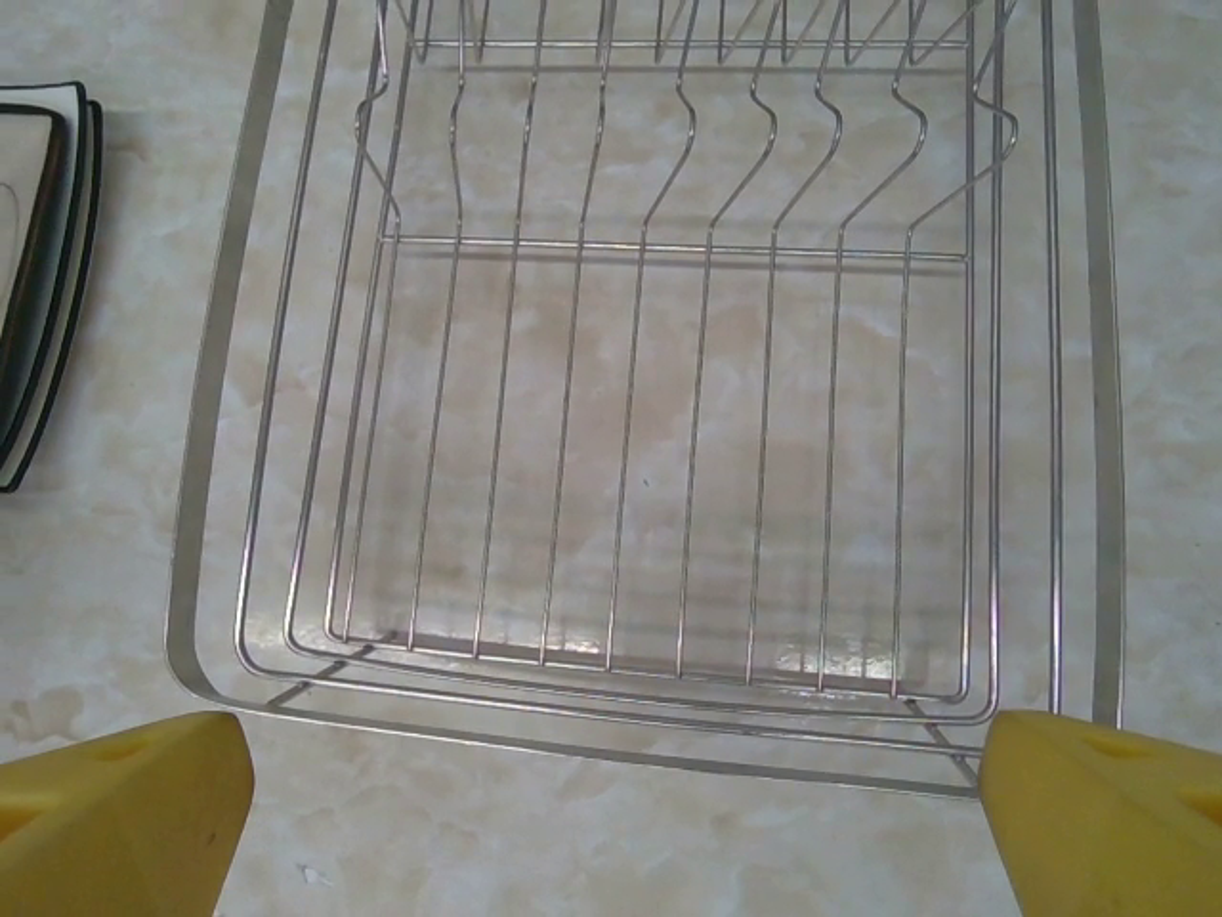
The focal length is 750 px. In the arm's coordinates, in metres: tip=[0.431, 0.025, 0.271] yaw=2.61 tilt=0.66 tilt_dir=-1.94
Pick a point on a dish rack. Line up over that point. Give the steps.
Dish rack: at (638, 425)
Spot straight below the gripper: (680, 657)
Offset right in the picture: about -0.018 m
Offset up in the picture: about 0.109 m
Picture right, in the arm's axes = (cos(yaw), sin(yaw)) = (cos(2.61), sin(2.61)) = (-0.862, 0.507)
Picture up, in the arm's axes = (-sin(yaw), cos(yaw)) = (-0.507, -0.862)
Move = offset right * picture right + offset up * picture up = -0.018 * (-0.862, 0.507) + 0.109 * (-0.507, -0.862) = (-0.040, -0.103) m
New position = tip + move = (0.431, 0.025) + (-0.040, -0.103) = (0.391, -0.078) m
Length of the move = sqrt((-0.040)^2 + (-0.103)^2) = 0.110 m
Lined up to begin with (within 0.02 m)? 0.110 >= 0.02, so no
